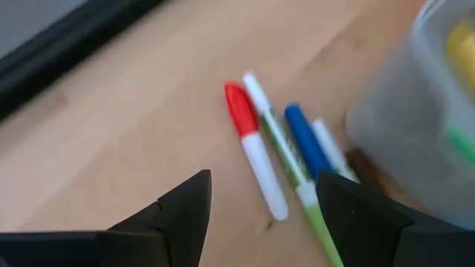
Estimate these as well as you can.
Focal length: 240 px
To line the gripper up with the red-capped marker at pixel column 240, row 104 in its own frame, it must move twenty-three millimetres up.
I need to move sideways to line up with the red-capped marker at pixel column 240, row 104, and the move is ten millimetres left.
